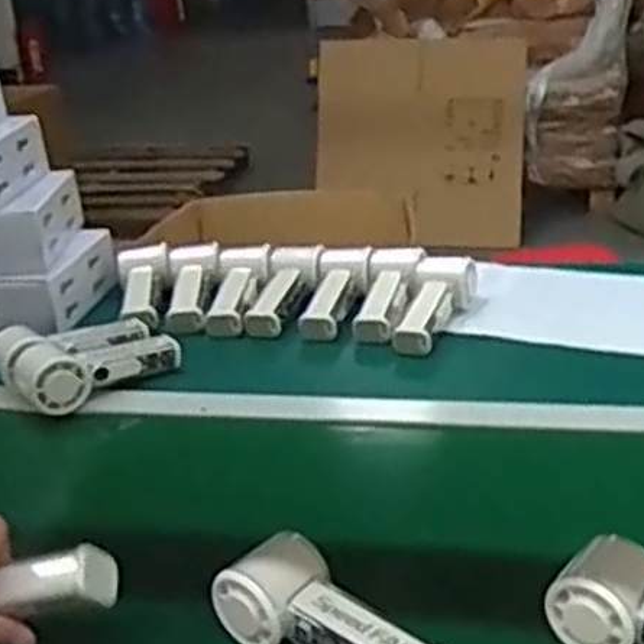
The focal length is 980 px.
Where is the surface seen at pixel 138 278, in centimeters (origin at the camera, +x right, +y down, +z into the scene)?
(-21.4, -5.1, 116.5)

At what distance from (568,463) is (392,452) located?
16.0 centimetres

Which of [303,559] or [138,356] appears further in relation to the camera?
[138,356]

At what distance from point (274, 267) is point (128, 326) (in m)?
0.186

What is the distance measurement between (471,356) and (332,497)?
0.211 m

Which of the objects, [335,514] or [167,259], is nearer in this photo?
[335,514]

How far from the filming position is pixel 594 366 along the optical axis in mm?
967

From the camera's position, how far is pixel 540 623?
2.062 ft

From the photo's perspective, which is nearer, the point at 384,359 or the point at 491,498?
the point at 491,498

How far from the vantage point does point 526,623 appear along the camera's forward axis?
2.064ft

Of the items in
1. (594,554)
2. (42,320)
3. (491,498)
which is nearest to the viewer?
(594,554)

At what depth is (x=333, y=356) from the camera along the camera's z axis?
1.020 metres

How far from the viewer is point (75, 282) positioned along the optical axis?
1129 mm

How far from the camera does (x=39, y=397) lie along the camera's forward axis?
3.019 feet

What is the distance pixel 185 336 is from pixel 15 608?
0.482 metres

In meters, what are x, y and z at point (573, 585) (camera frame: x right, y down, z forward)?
(0.156, 0.163, 0.597)

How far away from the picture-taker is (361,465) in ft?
2.983

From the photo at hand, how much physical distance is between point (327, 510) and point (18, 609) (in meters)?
0.352

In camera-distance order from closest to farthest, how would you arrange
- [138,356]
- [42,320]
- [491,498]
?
[491,498] < [138,356] < [42,320]

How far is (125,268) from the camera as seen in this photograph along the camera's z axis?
118.5 cm

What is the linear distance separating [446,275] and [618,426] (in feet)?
0.889

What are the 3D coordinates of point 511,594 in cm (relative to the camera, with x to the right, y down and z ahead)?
(12.7, 18.3, 65.2)

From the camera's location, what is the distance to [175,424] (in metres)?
0.954
